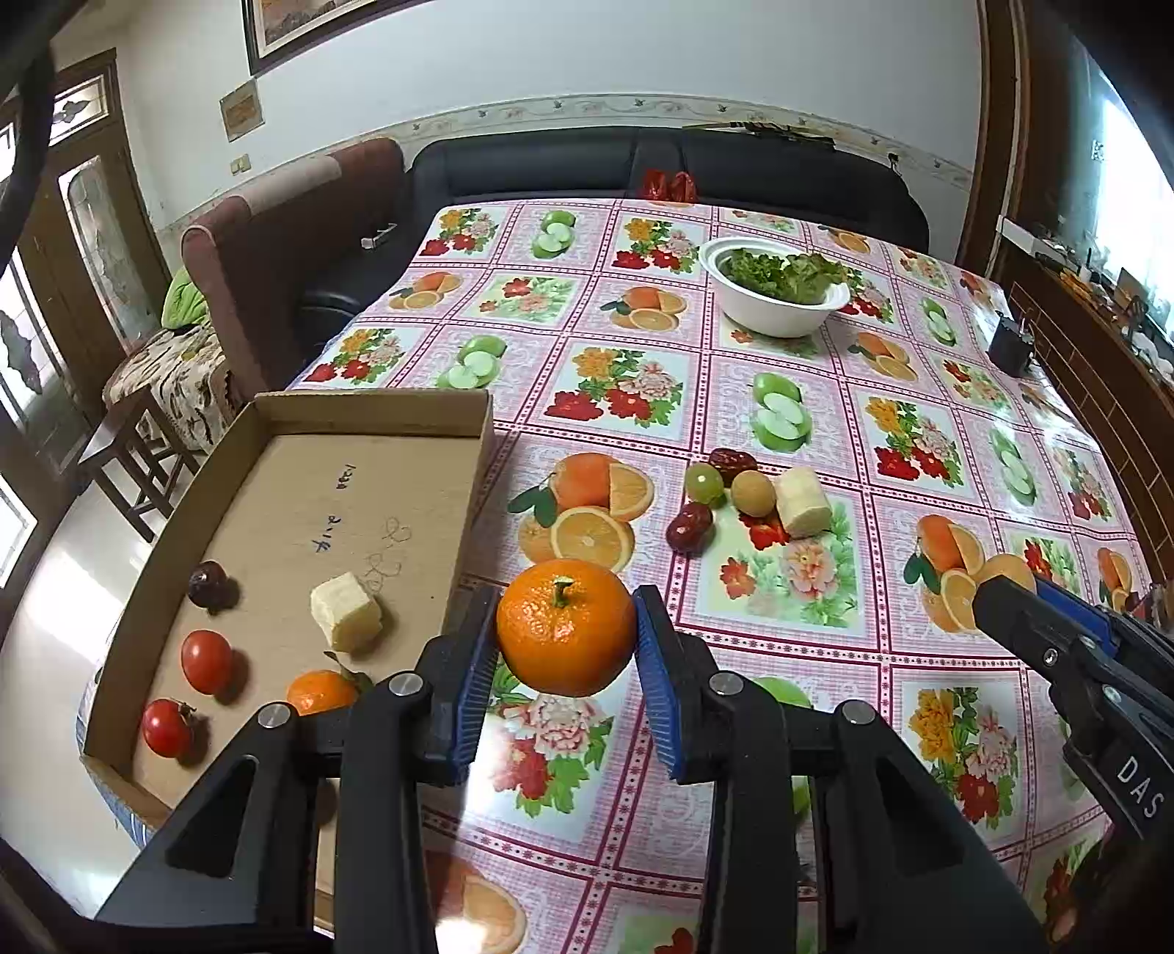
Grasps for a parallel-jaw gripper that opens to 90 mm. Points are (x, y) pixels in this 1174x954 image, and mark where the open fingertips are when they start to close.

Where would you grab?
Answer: [[195, 619], [238, 567]]

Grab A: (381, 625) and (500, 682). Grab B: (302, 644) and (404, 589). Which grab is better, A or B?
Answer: B

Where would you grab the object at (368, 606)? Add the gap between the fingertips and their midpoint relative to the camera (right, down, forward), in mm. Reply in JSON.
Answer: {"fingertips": [[316, 654], [385, 583]], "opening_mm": 53, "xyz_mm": [-108, 69, 203]}

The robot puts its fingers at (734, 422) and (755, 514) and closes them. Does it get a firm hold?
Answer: No

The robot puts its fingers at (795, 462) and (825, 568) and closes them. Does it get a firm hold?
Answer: Yes

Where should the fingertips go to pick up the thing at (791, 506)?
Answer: [[771, 466], [795, 564]]

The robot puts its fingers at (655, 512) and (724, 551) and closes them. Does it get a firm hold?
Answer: Yes

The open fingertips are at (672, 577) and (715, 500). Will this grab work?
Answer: No

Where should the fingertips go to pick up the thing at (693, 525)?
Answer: [[655, 517], [721, 548]]

